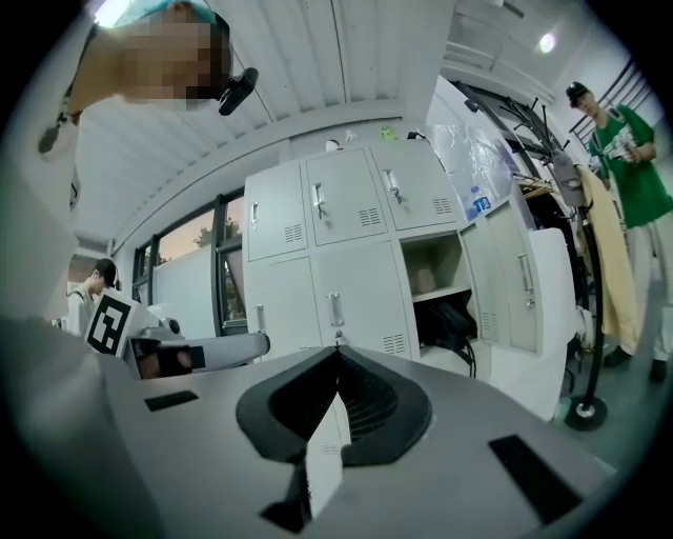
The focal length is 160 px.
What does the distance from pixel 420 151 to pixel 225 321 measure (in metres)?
1.912

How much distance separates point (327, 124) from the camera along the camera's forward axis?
3.771 feet

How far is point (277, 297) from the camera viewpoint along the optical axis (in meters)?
0.548

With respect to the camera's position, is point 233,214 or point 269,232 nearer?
point 269,232

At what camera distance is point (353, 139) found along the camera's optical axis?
0.685 meters

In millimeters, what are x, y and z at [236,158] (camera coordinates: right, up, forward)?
(-1009, 1098, 1235)

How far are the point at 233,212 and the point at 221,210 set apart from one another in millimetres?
164

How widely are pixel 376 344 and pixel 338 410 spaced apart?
296 mm

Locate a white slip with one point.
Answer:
(327, 452)

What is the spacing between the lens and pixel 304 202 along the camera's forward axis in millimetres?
595

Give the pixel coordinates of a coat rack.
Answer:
(597,276)

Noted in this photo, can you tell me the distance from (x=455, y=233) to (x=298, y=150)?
55.71 inches

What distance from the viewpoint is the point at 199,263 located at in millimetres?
1512

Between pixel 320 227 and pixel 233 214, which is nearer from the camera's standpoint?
pixel 320 227

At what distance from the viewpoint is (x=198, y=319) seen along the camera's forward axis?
1.402 meters

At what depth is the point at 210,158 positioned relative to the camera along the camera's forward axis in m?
1.243

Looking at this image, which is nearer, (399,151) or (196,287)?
(399,151)

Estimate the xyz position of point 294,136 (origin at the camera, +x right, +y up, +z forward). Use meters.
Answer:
(-0.400, 1.246, 1.215)

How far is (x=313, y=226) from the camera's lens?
57.2cm
